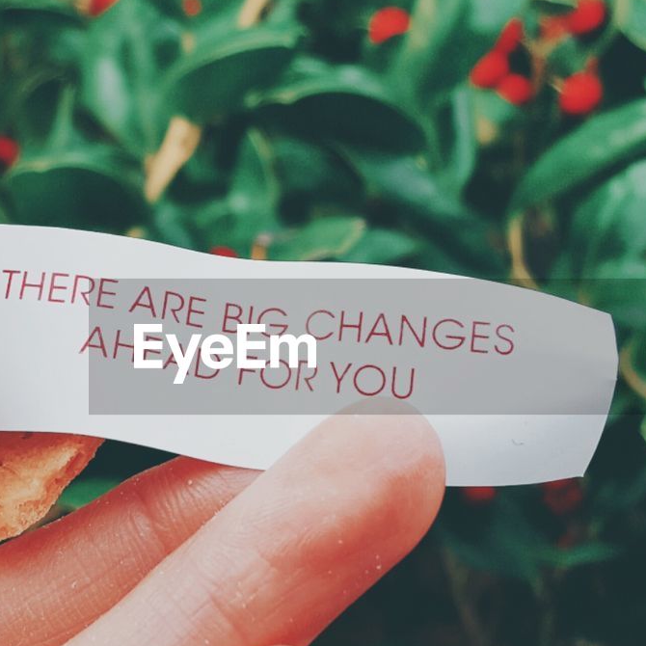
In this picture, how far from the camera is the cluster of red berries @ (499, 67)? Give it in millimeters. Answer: Roughly 291 mm.
